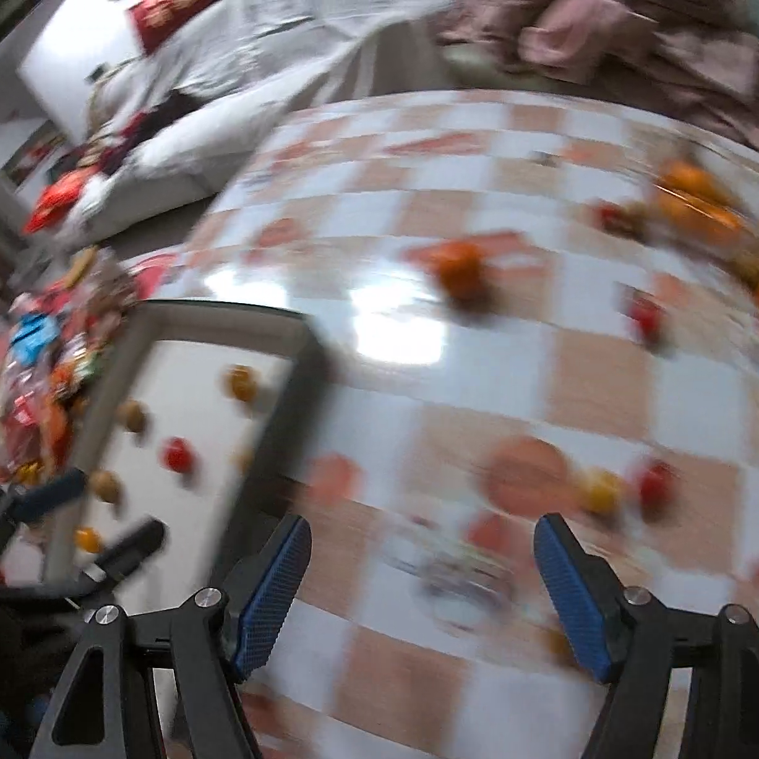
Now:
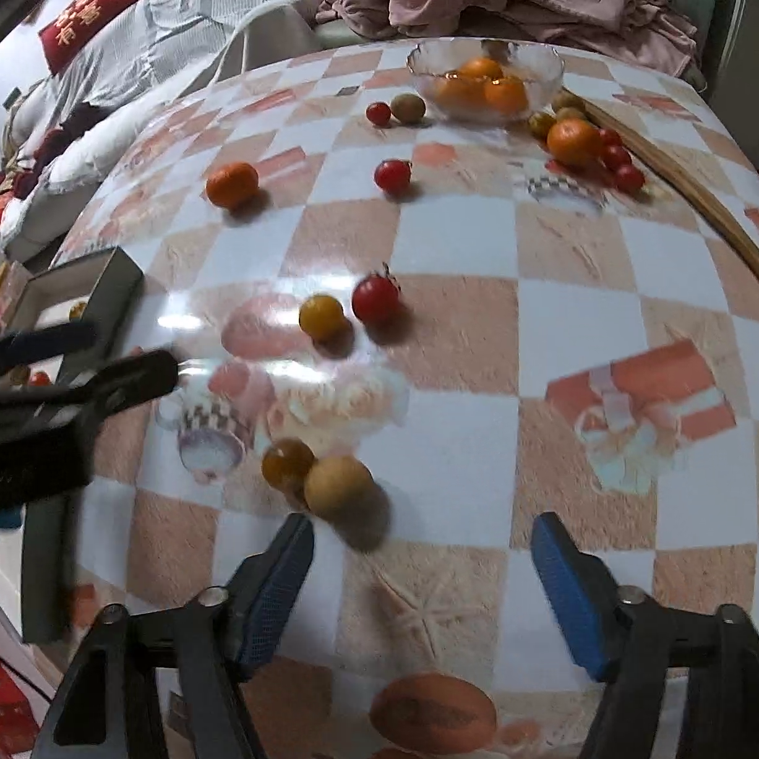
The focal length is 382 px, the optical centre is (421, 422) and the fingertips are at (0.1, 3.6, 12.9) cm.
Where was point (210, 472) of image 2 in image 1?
[462, 625]
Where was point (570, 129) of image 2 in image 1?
out of view
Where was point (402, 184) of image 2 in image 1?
[659, 333]
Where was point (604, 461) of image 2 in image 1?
out of view
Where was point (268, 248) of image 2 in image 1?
[520, 374]
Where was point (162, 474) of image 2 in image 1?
[402, 619]
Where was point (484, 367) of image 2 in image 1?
[715, 549]
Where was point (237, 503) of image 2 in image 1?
[502, 659]
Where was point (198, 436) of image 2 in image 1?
[455, 589]
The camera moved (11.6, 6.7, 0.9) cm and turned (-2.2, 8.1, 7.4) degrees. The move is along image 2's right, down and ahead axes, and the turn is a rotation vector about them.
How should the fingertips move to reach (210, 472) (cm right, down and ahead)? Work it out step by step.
In image 1: (462, 625)
Lens distortion: too large to triangulate
Depth ≈ 16.6 cm
Right of the camera ≈ -10.4 cm
Down from the camera ≈ 2.5 cm
Offset = (right, down, depth) - fingertips = (-10.4, 2.5, 16.6) - (0.1, 3.6, 12.9) = (-10.5, -1.1, 3.7) cm
Between the fingers? no
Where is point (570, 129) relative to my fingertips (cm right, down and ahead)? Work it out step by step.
In image 1: out of view, so can't triangulate
Depth ≈ 17.7 cm
Right of the camera ≈ 9.6 cm
Down from the camera ≈ -18.9 cm
Offset = (right, down, depth) - fingertips = (9.6, -18.9, 17.7) - (0.1, 3.6, 12.9) = (9.5, -22.5, 4.8) cm
Between the fingers? no
